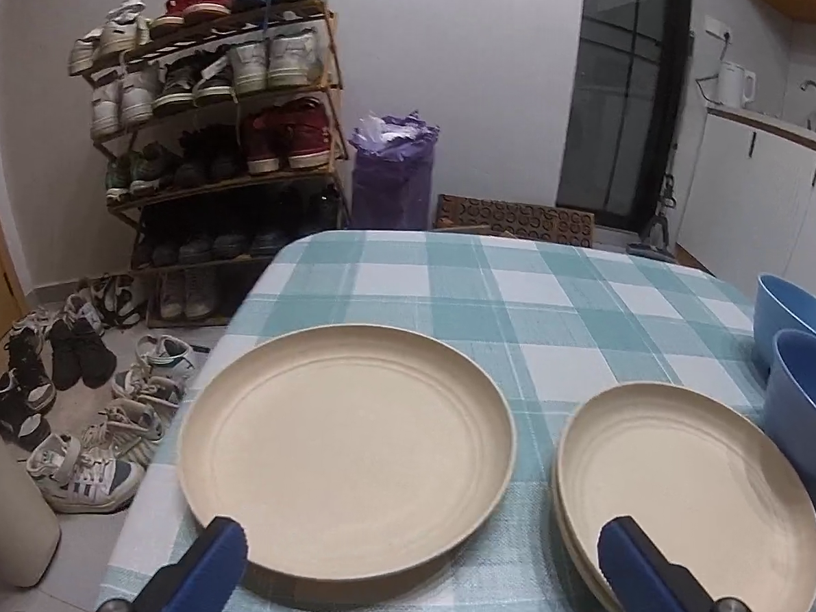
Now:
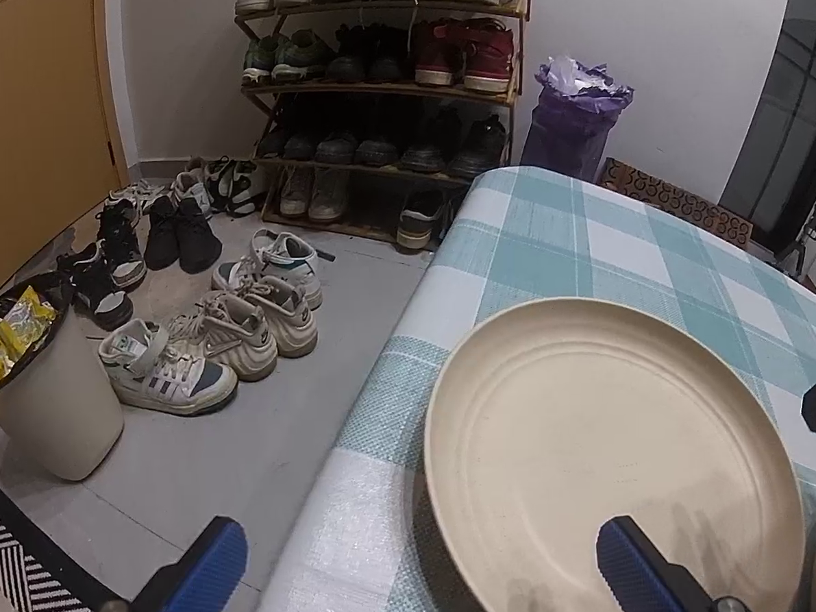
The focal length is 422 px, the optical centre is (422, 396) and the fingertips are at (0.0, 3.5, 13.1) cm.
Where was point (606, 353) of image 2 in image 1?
[336, 363]
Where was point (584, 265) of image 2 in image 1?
[343, 303]
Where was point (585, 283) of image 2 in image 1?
[340, 316]
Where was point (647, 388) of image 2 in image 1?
[370, 379]
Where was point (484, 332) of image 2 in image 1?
[229, 371]
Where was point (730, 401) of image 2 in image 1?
[451, 369]
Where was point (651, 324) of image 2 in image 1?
[376, 331]
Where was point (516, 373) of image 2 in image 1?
[255, 394]
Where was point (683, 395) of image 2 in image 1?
[406, 376]
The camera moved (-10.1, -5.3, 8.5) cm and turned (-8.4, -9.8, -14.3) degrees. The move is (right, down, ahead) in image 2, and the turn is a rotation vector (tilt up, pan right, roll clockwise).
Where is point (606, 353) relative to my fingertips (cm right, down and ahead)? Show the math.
In image 1: (336, 363)
Lens distortion: too large to triangulate
Estimated depth ≈ 21.7 cm
Right of the camera ≈ 10.2 cm
Down from the camera ≈ -2.4 cm
From the fingertips = (right, down, depth) - fingertips = (10.2, -2.4, 21.7) - (0.0, 3.5, 13.1) = (10.2, -5.9, 8.6) cm
If I closed now, would that point be between the fingertips? no
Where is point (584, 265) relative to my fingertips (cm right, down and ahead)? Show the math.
In image 1: (343, 303)
Lens distortion: too large to triangulate
Estimated depth ≈ 29.4 cm
Right of the camera ≈ 12.3 cm
Down from the camera ≈ -10.0 cm
From the fingertips = (right, down, depth) - fingertips = (12.3, -10.0, 29.4) - (0.0, 3.5, 13.1) = (12.3, -13.5, 16.3) cm
If I closed now, would that point be between the fingertips? no
